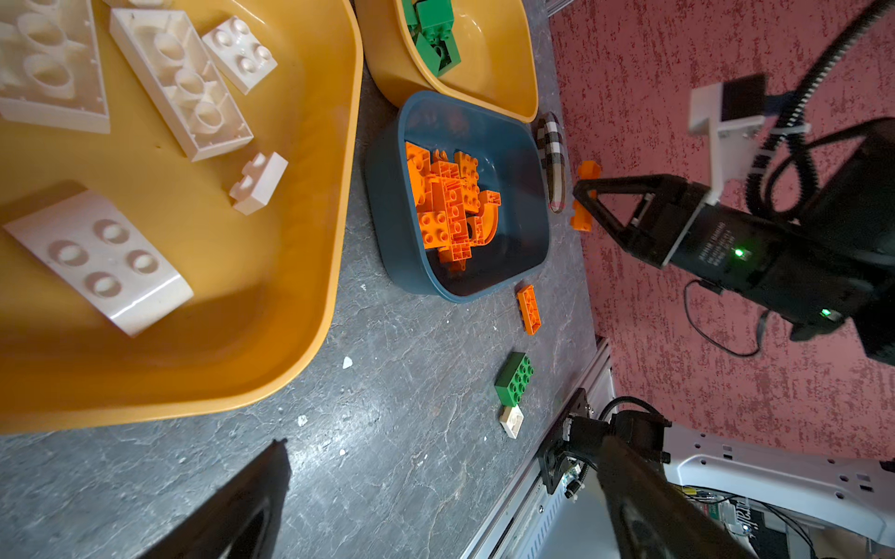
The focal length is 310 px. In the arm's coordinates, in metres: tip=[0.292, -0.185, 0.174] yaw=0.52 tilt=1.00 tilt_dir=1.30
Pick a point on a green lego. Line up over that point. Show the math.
Green lego: at (511, 383)
Going straight down, the gripper lands at: (258, 390)
Offset right in the image ~ 0.288 m
Offset up in the image ~ -0.026 m, ignoring height (the point only appears above the landing spot because of the viewpoint)
Image right, in the arm's axes = (cos(yaw), sin(yaw)) = (cos(0.52), sin(0.52)) = (0.868, 0.497)
Image up, in the arm's axes = (-sin(yaw), cos(yaw)) = (-0.497, 0.868)
Move = offset right * image right + offset up * image up = 0.288 * (0.868, 0.497) + (-0.026) * (-0.497, 0.868) = (0.263, 0.121) m
Target = tip + move = (0.292, -0.185) + (0.263, 0.121) = (0.555, -0.064) m
Length of the move = sqrt(0.263**2 + 0.121**2) = 0.289 m
Already lined up (within 0.02 m)? 0.289 >= 0.02, so no
